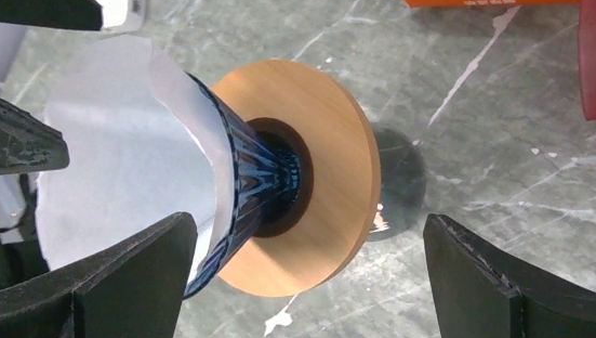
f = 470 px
Give a pixel on a dark blue ribbed cone, and its distance along the optical axis in millimeters. (252, 167), 189 mm
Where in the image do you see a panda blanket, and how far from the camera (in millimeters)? I'd need a view that shows the panda blanket, and this one doesn't.
